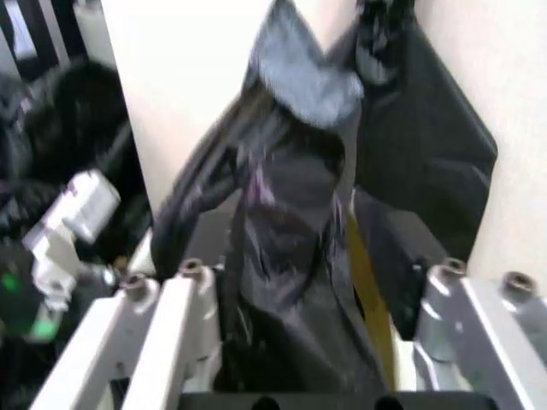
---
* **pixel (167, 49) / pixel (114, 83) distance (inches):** 9.9
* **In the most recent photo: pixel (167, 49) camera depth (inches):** 21.2
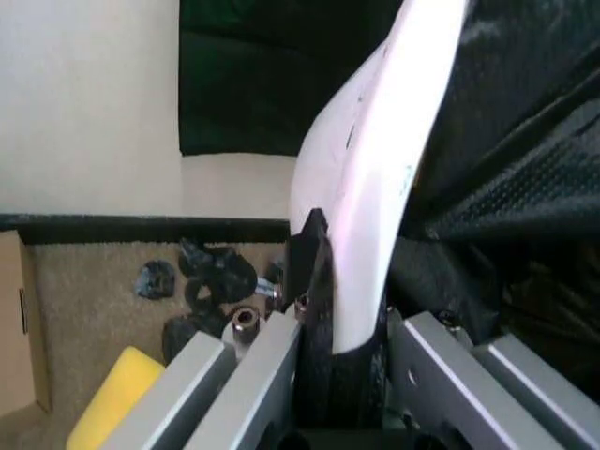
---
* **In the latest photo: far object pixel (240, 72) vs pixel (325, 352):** pixel (240, 72)
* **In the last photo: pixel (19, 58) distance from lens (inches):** 11.3
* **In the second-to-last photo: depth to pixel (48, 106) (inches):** 23.6
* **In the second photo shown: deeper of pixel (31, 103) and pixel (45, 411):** pixel (45, 411)
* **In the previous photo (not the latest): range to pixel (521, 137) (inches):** 12.1
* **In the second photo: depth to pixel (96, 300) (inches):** 18.2
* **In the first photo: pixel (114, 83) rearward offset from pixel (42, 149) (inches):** 4.1
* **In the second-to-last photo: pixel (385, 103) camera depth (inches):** 13.8
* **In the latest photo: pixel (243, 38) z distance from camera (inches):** 12.1
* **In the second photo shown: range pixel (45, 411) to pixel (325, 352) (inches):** 18.0
